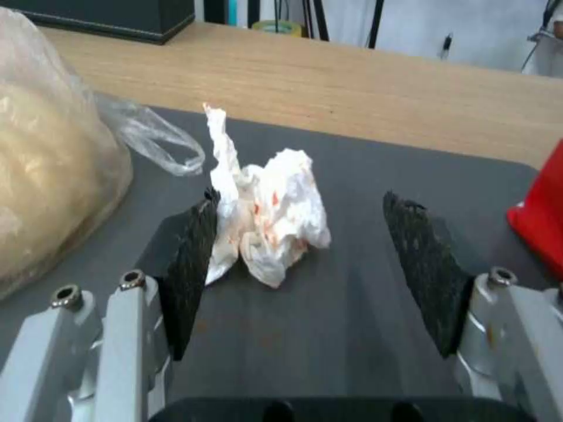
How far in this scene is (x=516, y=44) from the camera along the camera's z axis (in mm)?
2468

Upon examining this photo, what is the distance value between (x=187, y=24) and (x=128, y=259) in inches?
13.79

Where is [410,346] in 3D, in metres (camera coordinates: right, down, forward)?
(0.051, 0.040, 0.114)

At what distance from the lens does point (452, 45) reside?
2.52 metres

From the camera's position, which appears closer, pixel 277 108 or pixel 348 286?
pixel 348 286

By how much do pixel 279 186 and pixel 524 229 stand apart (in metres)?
0.15

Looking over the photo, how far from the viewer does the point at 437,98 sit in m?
0.31

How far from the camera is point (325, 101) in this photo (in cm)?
26.2

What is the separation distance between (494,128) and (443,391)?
0.838 ft

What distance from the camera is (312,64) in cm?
32.6

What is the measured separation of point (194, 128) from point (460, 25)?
9.820ft

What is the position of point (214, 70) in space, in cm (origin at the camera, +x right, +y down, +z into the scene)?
(-6.7, -10.6, 28.2)

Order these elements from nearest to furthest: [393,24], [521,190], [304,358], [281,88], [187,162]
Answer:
[304,358] → [187,162] → [521,190] → [281,88] → [393,24]

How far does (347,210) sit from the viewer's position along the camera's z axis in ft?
0.54

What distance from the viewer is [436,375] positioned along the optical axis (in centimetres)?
10.8

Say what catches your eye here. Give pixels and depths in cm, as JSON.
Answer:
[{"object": "crumpled white tissue", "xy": [270, 217], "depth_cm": 10.9}]

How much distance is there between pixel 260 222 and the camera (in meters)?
0.11
